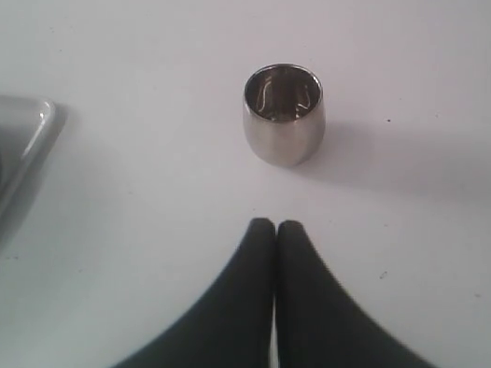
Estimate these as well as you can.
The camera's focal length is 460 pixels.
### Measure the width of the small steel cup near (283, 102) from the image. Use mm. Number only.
70

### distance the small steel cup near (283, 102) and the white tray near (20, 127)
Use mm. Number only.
282

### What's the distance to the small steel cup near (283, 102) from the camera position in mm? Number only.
443

